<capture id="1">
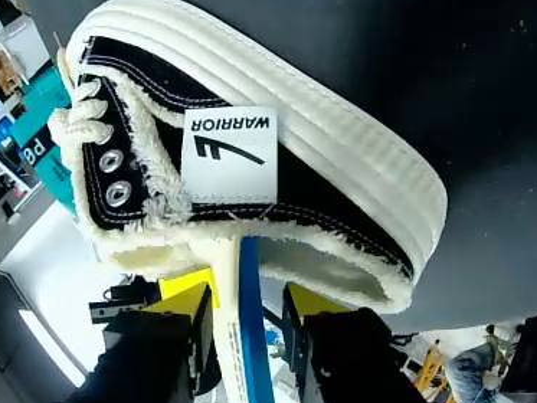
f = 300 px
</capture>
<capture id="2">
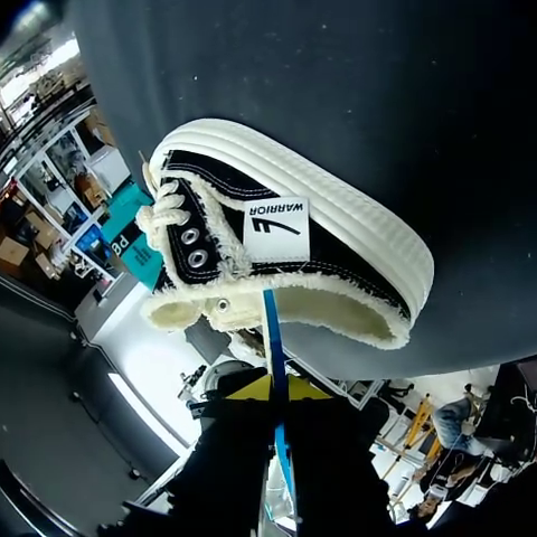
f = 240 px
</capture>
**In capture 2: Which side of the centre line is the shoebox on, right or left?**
left

